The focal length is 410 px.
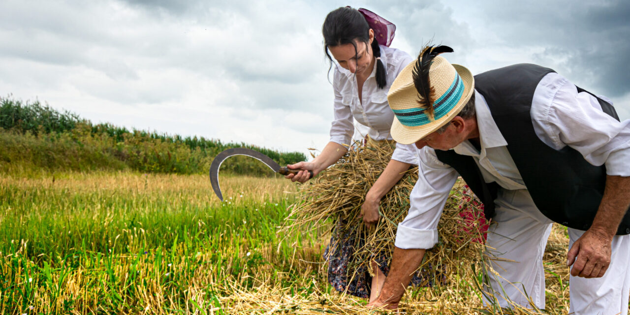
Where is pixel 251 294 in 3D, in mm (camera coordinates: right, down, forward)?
(-407, 879, 2668)

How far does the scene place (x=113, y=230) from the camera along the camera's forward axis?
4.05m

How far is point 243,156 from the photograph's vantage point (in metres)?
13.7

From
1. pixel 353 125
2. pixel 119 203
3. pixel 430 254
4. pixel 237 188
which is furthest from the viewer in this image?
pixel 237 188

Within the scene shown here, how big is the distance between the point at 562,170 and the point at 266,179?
10342 millimetres

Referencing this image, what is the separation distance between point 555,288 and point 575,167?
2512 mm

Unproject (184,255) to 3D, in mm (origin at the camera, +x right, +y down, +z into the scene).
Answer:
(-1098, 828, 3494)

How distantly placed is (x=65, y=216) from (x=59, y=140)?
7.57 meters

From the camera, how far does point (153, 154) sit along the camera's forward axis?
11117 mm

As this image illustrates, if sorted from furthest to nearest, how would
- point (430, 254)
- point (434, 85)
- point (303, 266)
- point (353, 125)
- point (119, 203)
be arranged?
point (119, 203), point (303, 266), point (353, 125), point (430, 254), point (434, 85)

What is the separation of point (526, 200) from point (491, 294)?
0.63 m

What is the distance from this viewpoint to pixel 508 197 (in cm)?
244

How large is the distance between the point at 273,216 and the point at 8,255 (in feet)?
9.60

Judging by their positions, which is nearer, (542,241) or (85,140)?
(542,241)

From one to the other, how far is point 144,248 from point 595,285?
10.9 feet

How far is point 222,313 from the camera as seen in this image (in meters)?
2.33

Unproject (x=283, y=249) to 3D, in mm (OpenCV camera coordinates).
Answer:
(-278, 822, 3689)

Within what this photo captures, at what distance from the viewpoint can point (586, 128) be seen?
1677 mm

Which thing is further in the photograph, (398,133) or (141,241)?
(141,241)

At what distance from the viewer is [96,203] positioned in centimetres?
554

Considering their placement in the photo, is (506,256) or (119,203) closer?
(506,256)

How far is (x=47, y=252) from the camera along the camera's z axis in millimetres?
3625

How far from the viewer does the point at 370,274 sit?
8.55 feet
